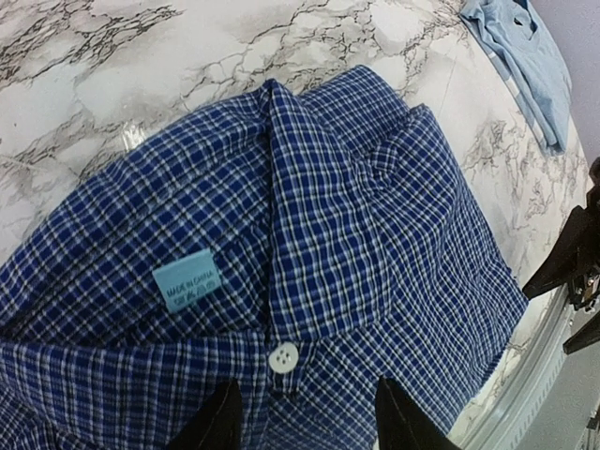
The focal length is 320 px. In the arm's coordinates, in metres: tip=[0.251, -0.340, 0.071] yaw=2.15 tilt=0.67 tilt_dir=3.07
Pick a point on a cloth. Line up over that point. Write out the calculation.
Cloth: pixel (330, 203)
Going straight down, the gripper lands at: (285, 376)
Gap right in the image ≈ 0.019 m
Gap up in the image ≈ 0.066 m
Image right, in the arm's axes = (cos(yaw), sin(yaw)) = (cos(2.15), sin(2.15)) = (-0.547, 0.837)
Image up, in the arm's axes = (-sin(yaw), cos(yaw)) = (-0.837, -0.547)
Move = gap right · image right + gap up · image up = 0.019 · (-0.547, 0.837) + 0.066 · (-0.837, -0.547) = (-0.066, -0.020) m
New position = tip + move = (0.251, -0.340) + (-0.066, -0.020) = (0.185, -0.360) m
Length of the move = √((-0.066)² + (-0.020)²) = 0.069 m
Lined up already (within 0.02 m)? 0.069 ≥ 0.02, so no
